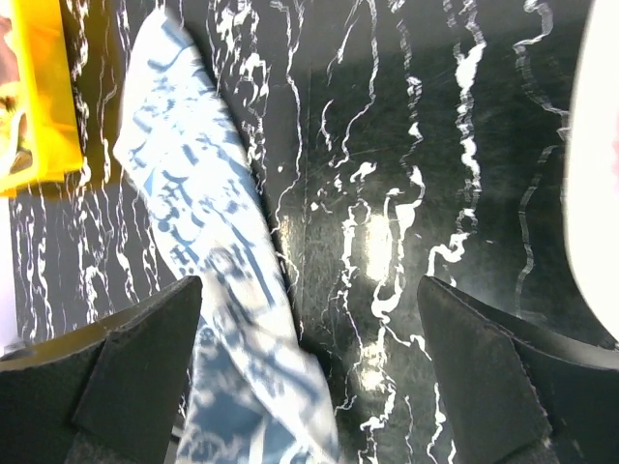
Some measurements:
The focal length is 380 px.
the surface at <267, 422>–the surface at <438, 343> distance:
240 millimeters.
the surface at <529, 445> z-depth:
75 millimeters.
farther from camera (the surface at <529, 58> vs the surface at <245, 391>):
The surface at <245, 391>.
the surface at <267, 422> camera range:
316 millimeters.
the surface at <563, 381> camera range:
64 millimeters.
nearer the camera, the surface at <438, 343> or the surface at <544, 99>:
The surface at <438, 343>.
